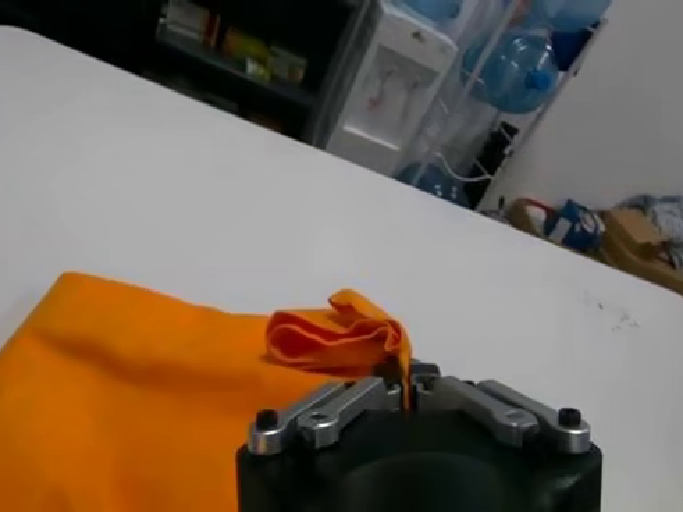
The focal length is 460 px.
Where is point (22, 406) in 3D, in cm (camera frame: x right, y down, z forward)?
(-16.2, 7.7, 24.6)

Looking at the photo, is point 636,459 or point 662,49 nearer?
point 636,459

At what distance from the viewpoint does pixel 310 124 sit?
181.3cm

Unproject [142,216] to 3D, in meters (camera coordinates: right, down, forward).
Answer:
(-0.172, -0.034, 0.414)

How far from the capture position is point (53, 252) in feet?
1.140

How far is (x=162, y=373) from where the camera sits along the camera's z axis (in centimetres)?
28.6

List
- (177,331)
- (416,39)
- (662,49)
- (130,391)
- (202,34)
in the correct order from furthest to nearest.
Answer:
(662,49)
(202,34)
(416,39)
(177,331)
(130,391)

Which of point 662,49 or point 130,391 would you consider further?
point 662,49

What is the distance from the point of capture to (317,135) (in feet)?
6.038

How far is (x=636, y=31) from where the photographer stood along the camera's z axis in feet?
6.128

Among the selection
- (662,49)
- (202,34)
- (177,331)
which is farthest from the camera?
(662,49)

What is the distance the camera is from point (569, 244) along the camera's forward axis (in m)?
2.262

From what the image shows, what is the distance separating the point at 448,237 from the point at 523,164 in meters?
1.845

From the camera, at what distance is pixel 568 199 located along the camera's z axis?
2.342 m

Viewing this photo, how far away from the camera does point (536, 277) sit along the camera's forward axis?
64.8 cm

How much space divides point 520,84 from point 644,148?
3.779ft

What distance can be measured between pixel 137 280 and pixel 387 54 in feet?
4.649

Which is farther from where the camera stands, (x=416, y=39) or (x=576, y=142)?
(x=576, y=142)

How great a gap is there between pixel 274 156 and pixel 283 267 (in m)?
0.212

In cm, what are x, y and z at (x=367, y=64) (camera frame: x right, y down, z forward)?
(9.3, -65.4, 156.5)

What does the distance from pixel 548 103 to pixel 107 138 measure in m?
1.590

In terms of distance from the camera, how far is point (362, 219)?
0.567m

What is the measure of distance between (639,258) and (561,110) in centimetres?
81.7
